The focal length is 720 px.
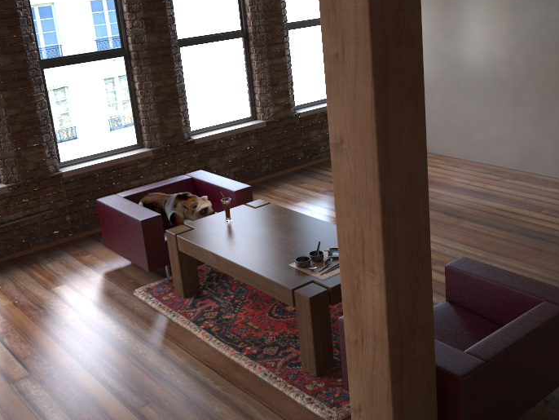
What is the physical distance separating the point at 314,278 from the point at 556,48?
4.21m

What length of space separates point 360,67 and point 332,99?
23 centimetres

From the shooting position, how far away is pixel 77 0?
698 cm

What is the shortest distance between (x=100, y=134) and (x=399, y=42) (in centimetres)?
516

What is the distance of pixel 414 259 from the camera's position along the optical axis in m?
3.09

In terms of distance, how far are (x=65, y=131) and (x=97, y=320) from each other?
93.5 inches

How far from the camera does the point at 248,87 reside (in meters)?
8.35

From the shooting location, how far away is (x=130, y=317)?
18.2ft

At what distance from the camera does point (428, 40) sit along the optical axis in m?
8.46

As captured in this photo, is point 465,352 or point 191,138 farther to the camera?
point 191,138

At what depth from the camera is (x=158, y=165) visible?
768cm

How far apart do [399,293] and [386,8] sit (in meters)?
1.19

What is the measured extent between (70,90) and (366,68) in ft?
16.4

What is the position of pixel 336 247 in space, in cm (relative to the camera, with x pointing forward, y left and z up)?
(498, -39, -26)

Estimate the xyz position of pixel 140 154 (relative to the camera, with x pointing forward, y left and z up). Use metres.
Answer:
(7.51, 1.42, 0.57)

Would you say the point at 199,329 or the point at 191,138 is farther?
the point at 191,138

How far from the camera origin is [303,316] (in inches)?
174

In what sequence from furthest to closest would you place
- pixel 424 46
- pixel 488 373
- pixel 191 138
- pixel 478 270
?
pixel 424 46, pixel 191 138, pixel 478 270, pixel 488 373

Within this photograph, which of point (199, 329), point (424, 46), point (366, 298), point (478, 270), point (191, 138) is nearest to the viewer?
point (366, 298)

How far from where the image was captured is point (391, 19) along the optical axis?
8.89 feet

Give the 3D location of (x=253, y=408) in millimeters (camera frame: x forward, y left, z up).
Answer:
(4288, 145, -1145)

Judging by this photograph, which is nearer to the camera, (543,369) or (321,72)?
(543,369)

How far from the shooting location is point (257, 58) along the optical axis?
26.9 feet
